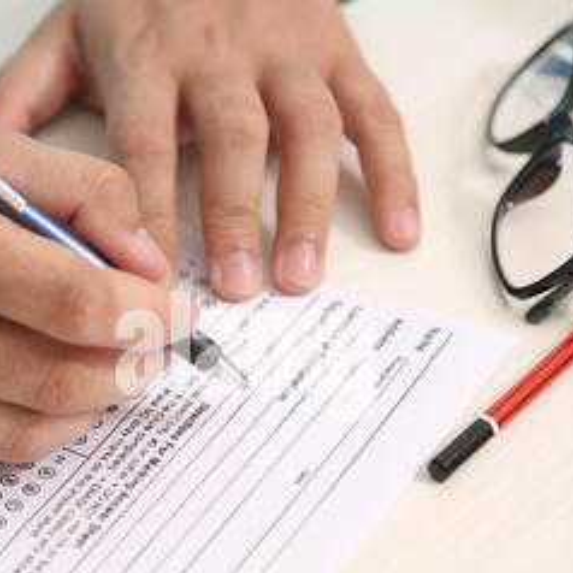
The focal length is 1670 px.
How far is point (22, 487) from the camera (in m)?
0.521
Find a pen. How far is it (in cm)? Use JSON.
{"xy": [32, 220], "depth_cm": 50.5}
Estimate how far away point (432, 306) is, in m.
0.579
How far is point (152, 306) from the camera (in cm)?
49.1
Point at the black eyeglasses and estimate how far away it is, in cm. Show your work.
Position in the image: (564, 174)
Edges: (542, 319), (566, 25)
Size in the image = √((566 − 542)² + (319 − 25)²) = 295 px
Real size ≈ 10.9 cm
Distance = focal length × real size / size in the image = 1670 × 10.9 / 295 = 61.7 cm
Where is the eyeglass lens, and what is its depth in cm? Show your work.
Position in the image: (542, 217)
Edges: (516, 285), (571, 145)
Size in the image = √((571 − 516)² + (285 − 145)²) = 150 px
Real size ≈ 5.5 cm
Distance = focal length × real size / size in the image = 1670 × 5.5 / 150 = 61.2 cm
